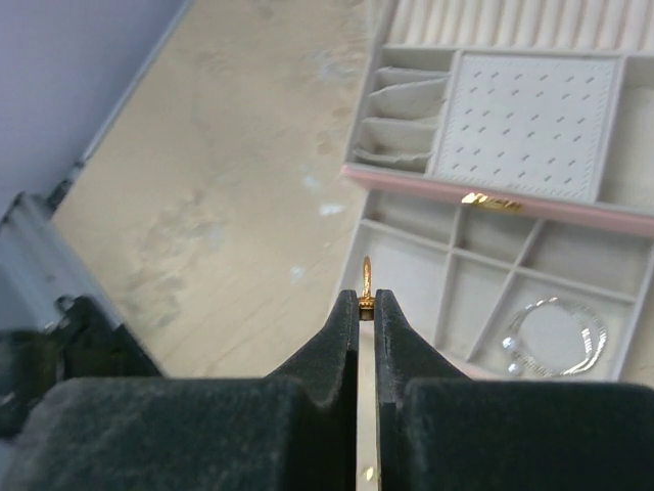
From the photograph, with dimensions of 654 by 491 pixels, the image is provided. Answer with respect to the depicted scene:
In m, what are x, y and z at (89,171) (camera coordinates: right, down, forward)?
(-0.300, -0.094, 0.595)

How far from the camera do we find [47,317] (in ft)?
1.913

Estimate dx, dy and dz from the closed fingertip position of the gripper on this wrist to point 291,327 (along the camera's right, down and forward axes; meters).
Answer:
(-0.046, 0.060, 0.277)

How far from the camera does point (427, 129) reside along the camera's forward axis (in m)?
0.313

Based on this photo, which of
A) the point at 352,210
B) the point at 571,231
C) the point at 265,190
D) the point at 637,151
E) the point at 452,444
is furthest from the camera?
the point at 265,190

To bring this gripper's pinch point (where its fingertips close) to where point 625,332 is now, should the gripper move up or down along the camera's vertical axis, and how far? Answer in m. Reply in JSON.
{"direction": "down", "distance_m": 0.041}

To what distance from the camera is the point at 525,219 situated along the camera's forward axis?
33.2 centimetres

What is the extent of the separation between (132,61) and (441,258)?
49.8 cm

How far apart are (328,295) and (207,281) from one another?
0.467ft

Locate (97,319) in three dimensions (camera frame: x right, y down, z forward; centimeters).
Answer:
(-26.0, 8.5, 53.1)

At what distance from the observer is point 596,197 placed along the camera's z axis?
0.839 ft

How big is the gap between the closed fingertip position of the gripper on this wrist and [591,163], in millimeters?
200

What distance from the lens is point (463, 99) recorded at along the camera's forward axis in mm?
306

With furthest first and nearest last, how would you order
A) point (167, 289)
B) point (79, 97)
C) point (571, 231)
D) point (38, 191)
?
point (38, 191)
point (79, 97)
point (167, 289)
point (571, 231)

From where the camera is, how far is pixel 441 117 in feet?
1.011

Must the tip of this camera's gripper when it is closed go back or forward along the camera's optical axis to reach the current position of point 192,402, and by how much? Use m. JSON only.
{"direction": "back", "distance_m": 0.115}

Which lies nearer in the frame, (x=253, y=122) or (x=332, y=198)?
(x=332, y=198)

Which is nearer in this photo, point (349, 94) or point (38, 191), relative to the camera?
point (349, 94)

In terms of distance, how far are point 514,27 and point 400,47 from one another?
0.272ft

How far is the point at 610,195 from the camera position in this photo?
10.95 inches

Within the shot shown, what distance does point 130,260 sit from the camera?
536 millimetres

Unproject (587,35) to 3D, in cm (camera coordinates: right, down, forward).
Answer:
(17.3, -14.0, 28.0)

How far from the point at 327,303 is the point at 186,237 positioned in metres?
0.188

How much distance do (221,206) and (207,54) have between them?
18.6 cm

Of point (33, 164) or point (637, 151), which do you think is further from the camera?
point (33, 164)

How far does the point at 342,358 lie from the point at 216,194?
43.1cm

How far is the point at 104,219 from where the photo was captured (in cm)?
56.7
